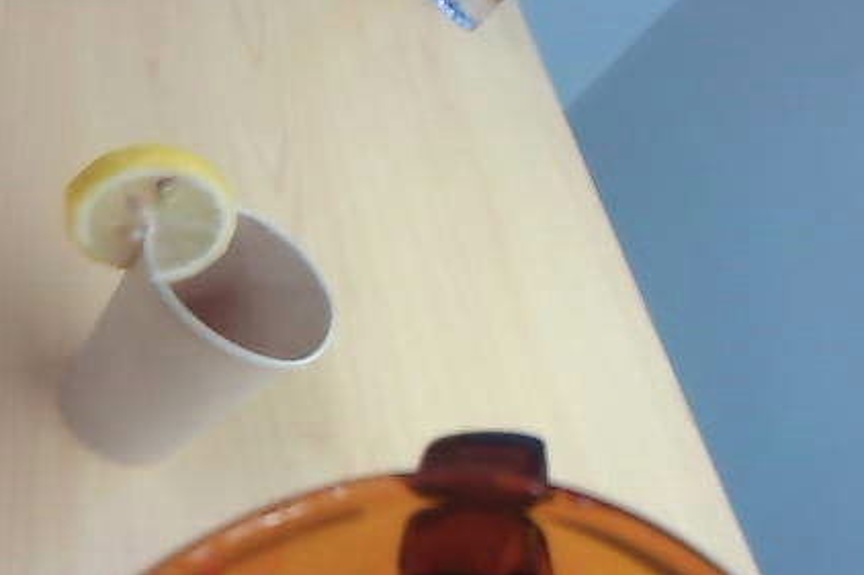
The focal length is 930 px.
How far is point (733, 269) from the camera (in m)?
2.12
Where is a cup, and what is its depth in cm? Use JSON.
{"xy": [177, 355], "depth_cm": 32.5}
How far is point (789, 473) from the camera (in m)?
1.82
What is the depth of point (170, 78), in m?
0.54
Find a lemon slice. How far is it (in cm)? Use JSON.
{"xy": [164, 191], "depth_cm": 32.2}
